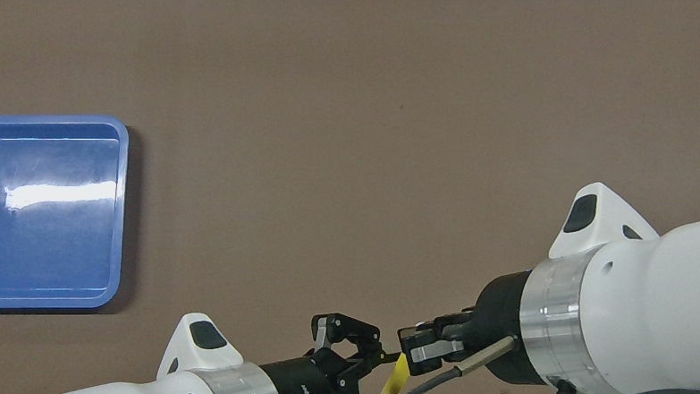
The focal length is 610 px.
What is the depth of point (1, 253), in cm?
85.9
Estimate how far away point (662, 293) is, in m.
0.28
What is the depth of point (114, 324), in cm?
85.1
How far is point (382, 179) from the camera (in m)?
0.89
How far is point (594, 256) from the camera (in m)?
0.34
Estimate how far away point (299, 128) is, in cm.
89.9
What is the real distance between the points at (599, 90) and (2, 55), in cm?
89.4
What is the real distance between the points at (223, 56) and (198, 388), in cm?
65.3
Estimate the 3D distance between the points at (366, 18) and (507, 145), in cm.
28.8
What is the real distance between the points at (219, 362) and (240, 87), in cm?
58.2
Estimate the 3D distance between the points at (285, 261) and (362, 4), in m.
0.40
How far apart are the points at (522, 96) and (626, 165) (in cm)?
18.3
